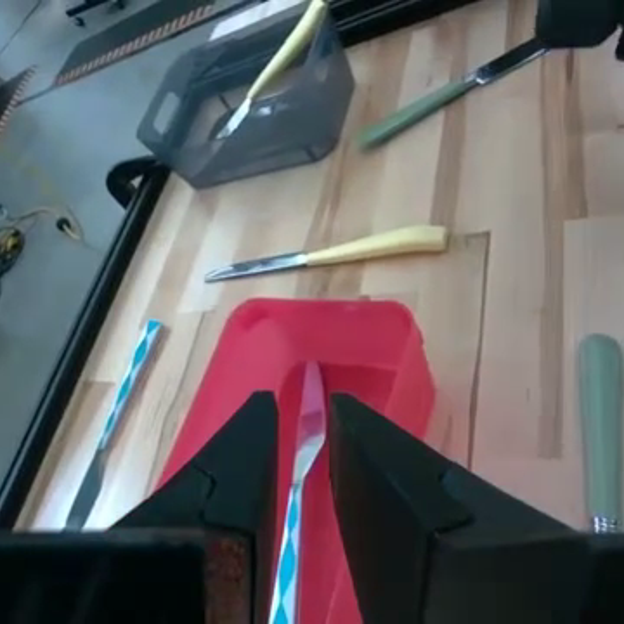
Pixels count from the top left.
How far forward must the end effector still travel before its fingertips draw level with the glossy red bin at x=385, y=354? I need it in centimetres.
About 22.1 centimetres.
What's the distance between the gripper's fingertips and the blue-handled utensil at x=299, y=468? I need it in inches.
About 8.8 inches.
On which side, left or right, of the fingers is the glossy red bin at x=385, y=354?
Right.
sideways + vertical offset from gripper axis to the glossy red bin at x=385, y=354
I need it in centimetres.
7.2 centimetres right, 8.4 centimetres down.
